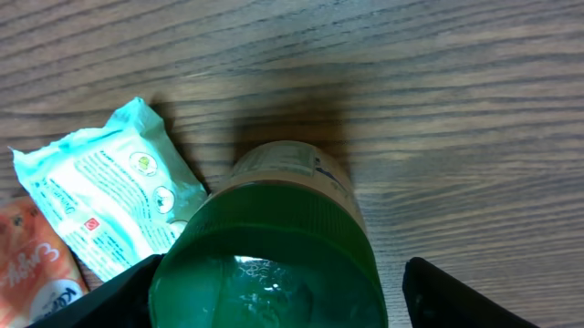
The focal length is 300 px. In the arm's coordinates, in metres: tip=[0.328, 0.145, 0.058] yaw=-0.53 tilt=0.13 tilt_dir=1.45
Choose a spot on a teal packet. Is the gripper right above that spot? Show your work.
Teal packet: pixel (114, 188)
Going straight down, the gripper lands at: (296, 191)
Offset right in the picture: about -0.083 m
Offset up in the picture: about 0.009 m
Picture right, in the arm's axes = (cos(yaw), sin(yaw)) = (cos(-0.53), sin(-0.53)) = (0.863, -0.506)
Picture up, in the arm's axes = (-sin(yaw), cos(yaw)) = (0.506, 0.863)
Move = offset right * picture right + offset up * picture up = -0.083 * (0.863, -0.506) + 0.009 * (0.506, 0.863) = (-0.067, 0.050) m
New position = tip + move = (0.328, 0.145) + (-0.067, 0.050) = (0.261, 0.195) m
Distance to move = sqrt((-0.067)^2 + 0.050^2) = 0.084 m
Lined up (within 0.02 m)? 0.084 >= 0.02, so no
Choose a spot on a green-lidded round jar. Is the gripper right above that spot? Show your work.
Green-lidded round jar: pixel (268, 267)
Going straight down, the gripper lands at: (296, 191)
Offset right in the picture: about -0.004 m
Offset up in the picture: about 0.021 m, after correcting for the viewing angle (in raw pixels, the point is below the landing spot)
Picture right, in the arm's axes = (cos(yaw), sin(yaw)) = (cos(-0.53), sin(-0.53)) = (0.863, -0.506)
Picture up, in the arm's axes = (-sin(yaw), cos(yaw)) = (0.506, 0.863)
Move = offset right * picture right + offset up * picture up = -0.004 * (0.863, -0.506) + 0.021 * (0.506, 0.863) = (0.007, 0.020) m
New position = tip + move = (0.328, 0.145) + (0.007, 0.020) = (0.335, 0.165) m
Distance to move = sqrt(0.007^2 + 0.020^2) = 0.021 m
Lined up (within 0.02 m)? 0.021 >= 0.02, so no
